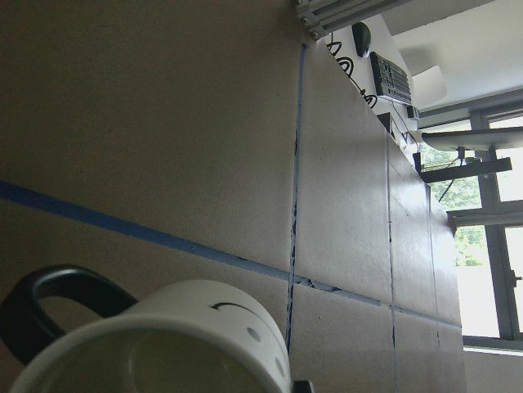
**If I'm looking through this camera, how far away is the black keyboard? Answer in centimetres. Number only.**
133.3

